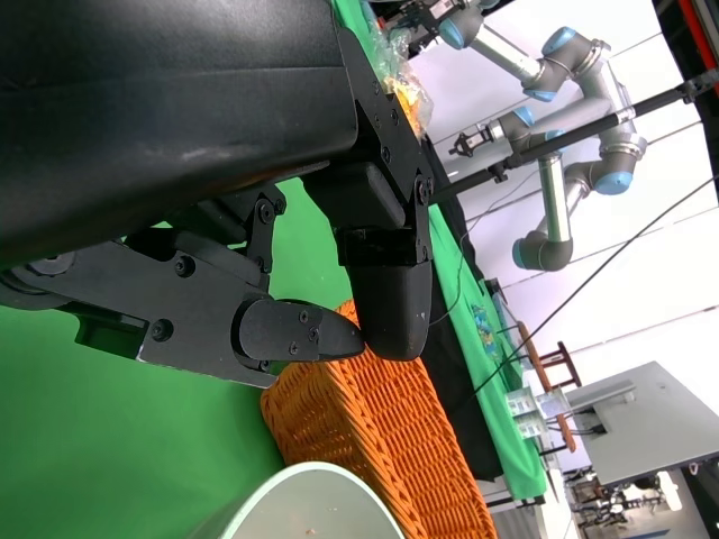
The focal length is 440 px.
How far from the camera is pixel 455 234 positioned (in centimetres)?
117.3

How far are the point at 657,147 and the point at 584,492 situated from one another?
158.57 inches

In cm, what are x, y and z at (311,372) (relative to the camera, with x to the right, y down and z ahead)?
(-3.8, 7.0, 30.2)

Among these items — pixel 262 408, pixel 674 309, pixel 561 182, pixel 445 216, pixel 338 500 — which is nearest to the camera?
pixel 338 500

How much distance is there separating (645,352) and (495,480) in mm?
1220

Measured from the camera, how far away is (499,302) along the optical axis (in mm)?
1618

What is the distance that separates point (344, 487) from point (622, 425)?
4.259 ft

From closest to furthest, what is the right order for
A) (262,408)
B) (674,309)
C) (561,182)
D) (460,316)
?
(262,408)
(460,316)
(561,182)
(674,309)

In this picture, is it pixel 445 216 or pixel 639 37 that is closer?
pixel 445 216

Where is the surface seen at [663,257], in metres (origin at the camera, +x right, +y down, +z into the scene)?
(1.183, -0.051, 1.733)

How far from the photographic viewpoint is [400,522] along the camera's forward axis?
0.893ft

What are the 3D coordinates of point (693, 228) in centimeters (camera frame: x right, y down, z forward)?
(127.9, -16.4, 169.6)

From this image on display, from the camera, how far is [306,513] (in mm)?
245

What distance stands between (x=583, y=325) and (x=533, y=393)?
1013mm

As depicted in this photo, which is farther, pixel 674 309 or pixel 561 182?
pixel 674 309

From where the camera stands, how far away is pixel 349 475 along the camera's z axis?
233 mm

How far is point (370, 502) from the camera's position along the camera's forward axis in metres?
0.242

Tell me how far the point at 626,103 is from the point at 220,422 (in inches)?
66.51

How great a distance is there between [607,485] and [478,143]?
3.406ft

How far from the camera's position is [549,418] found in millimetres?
959

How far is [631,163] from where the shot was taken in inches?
58.40

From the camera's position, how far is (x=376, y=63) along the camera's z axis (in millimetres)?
907

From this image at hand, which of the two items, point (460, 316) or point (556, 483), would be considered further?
point (556, 483)
